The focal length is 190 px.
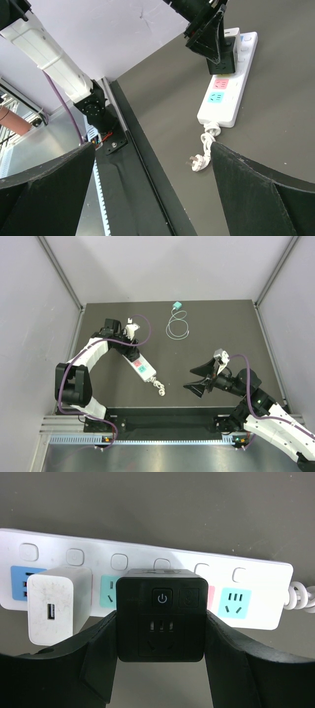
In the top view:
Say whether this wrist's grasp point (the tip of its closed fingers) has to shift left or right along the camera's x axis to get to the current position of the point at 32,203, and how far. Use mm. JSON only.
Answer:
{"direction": "left", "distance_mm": 45}

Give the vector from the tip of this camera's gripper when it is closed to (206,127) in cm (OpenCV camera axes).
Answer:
(10.9, -0.4, 26.2)

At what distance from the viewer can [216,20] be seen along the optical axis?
1.145ft

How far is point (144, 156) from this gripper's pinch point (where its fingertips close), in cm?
33.8

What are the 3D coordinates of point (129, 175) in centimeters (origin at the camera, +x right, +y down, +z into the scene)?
(-6.5, 13.1, 45.2)

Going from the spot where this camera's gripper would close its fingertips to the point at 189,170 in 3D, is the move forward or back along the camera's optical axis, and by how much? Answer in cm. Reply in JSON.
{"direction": "forward", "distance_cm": 25.0}

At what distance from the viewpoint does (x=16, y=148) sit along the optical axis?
30.40 inches

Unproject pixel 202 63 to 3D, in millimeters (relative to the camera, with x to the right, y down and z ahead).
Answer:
(136, -170, 582)

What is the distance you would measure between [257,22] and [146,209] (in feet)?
2.011

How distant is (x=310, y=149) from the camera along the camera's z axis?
32.4cm

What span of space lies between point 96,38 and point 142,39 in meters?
0.182

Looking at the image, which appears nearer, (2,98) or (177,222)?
(177,222)

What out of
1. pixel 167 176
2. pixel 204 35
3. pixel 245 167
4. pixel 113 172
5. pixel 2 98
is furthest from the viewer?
pixel 2 98

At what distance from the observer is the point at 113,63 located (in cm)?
80.2

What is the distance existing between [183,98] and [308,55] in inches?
11.90

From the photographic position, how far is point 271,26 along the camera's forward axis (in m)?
0.546

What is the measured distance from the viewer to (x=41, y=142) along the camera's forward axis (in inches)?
28.16

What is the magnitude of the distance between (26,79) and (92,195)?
52.8 centimetres

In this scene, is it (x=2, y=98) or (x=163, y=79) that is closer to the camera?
(x=163, y=79)

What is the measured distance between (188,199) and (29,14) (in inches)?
18.08

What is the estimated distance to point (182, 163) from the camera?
0.415 m

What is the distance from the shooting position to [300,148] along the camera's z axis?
33.1cm

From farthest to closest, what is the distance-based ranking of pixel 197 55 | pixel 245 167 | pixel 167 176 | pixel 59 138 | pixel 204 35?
1. pixel 59 138
2. pixel 197 55
3. pixel 167 176
4. pixel 204 35
5. pixel 245 167

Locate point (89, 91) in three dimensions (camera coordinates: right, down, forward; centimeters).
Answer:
(-16.4, -6.8, 46.7)

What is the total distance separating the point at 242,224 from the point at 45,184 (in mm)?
95

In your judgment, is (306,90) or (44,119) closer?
(306,90)

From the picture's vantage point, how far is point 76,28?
0.679 metres
